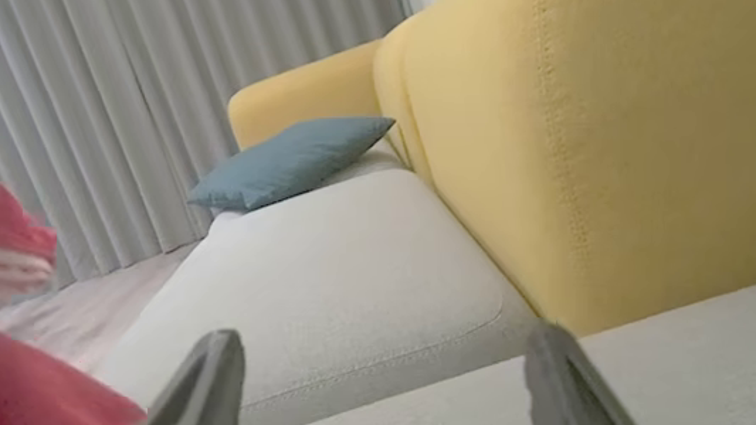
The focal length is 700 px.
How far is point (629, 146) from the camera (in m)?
0.56
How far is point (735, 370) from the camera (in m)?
0.38
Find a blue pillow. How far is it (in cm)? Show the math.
Location: (277, 169)
Opposite edges: (209, 206), (376, 118)
Size in the image = sqrt((376 - 209)^2 + (206 - 118)^2) = 189 px
Real size ≈ 49.5 cm
Depth = focal length * real size / size in the image = 700 * 49.5 / 189 = 183.3 cm
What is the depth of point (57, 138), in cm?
364.0
